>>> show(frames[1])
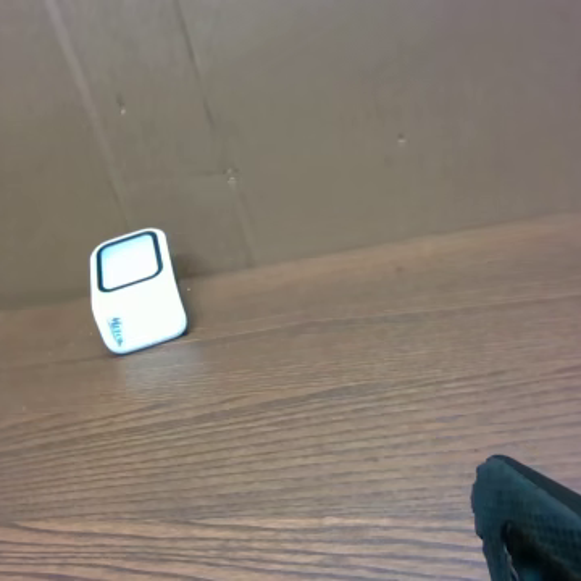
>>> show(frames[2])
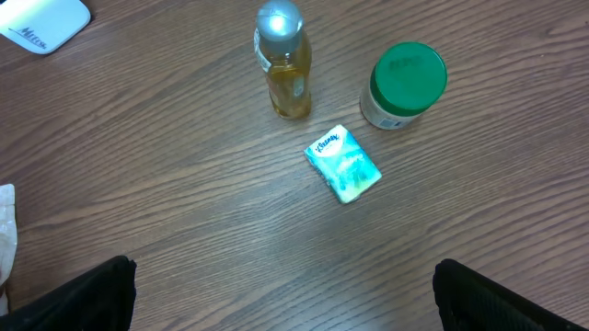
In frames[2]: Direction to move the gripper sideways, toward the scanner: left.
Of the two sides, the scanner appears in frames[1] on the left.
